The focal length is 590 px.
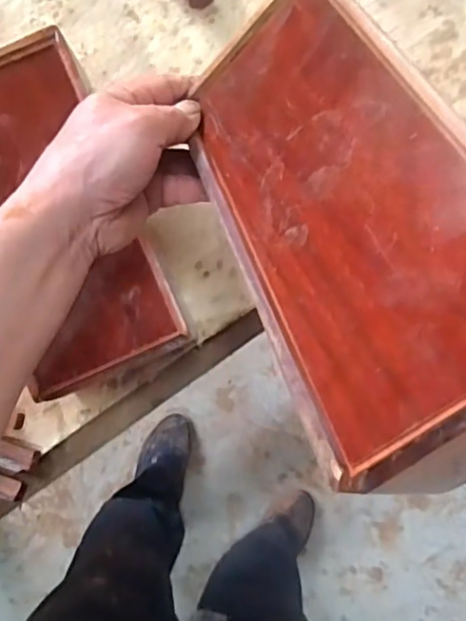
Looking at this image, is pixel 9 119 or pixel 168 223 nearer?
pixel 9 119

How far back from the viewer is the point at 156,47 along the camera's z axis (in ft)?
1.777

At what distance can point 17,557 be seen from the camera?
1248 mm

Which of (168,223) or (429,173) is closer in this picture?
(429,173)

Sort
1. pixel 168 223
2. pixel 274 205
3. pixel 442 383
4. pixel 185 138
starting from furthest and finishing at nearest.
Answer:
pixel 168 223
pixel 185 138
pixel 274 205
pixel 442 383

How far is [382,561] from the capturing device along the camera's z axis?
126.8 cm

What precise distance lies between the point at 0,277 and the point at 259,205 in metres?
0.137

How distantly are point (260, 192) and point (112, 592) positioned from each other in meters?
0.511

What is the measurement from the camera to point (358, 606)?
125.6 centimetres

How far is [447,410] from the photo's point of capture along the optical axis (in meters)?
0.218

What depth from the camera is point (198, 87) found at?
1.221ft

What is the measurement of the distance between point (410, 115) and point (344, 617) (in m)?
1.232

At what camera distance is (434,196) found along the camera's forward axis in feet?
0.781

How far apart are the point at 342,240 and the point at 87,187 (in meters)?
0.137

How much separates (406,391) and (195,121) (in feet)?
0.713

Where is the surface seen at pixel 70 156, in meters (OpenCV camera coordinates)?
(-0.085, -0.081, 0.304)

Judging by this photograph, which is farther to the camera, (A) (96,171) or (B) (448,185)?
(A) (96,171)

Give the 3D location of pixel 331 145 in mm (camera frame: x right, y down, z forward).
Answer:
(48, -81, 283)

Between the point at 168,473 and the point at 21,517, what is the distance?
0.325 m

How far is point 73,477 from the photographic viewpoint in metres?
1.275

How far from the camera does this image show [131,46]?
542 millimetres

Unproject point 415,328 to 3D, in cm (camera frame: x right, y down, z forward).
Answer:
(7.2, 0.7, 23.2)

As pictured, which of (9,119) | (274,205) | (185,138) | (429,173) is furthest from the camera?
(9,119)
